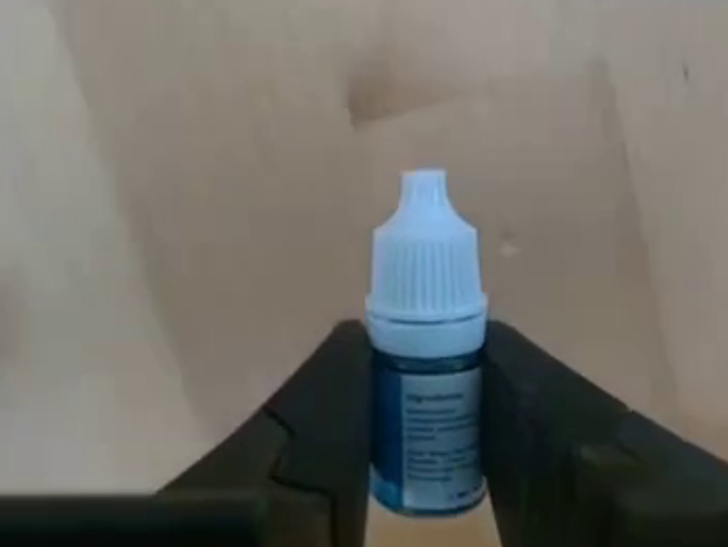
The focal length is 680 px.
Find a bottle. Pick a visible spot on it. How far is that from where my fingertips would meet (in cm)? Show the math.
Where the fingertips would meet: pixel (412, 365), depth ≈ 10.9 cm
Bottle: pixel (424, 301), depth ≈ 9.0 cm
Forward = object depth - fingertip depth = 9.0 - 10.9 = -1.9 cm
Right of the fingertips ≈ 0.0 cm
Down from the fingertips ≈ -1.2 cm
Straight-line distance = √(forward² + right² + down²) = √((-1.9)² + 0.0² + (-1.2)²) = 2.2 cm
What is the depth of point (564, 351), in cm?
13.2
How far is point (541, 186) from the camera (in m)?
0.13
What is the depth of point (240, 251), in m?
0.13
